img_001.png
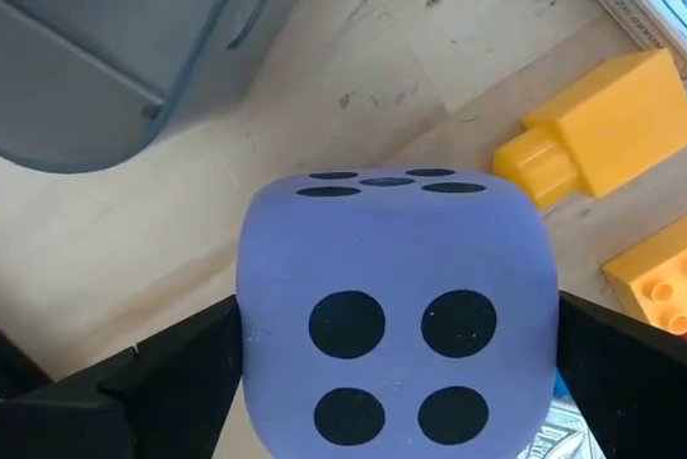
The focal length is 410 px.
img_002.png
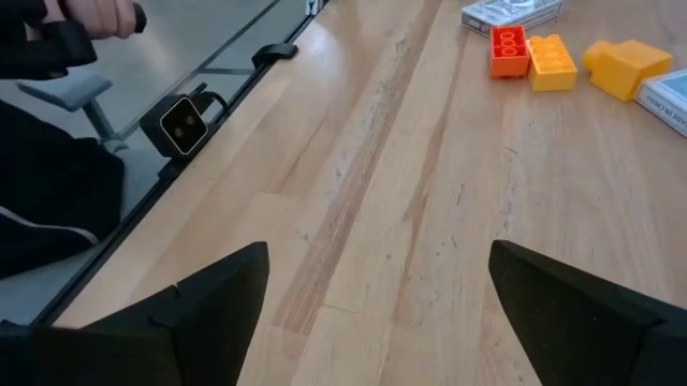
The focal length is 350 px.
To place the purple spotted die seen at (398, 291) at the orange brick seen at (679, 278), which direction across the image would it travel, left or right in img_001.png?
Right

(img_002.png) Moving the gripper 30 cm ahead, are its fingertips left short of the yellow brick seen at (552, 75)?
No

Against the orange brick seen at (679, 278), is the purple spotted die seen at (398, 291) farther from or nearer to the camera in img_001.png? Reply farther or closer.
Closer

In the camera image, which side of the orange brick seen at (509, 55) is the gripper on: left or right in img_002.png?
Left

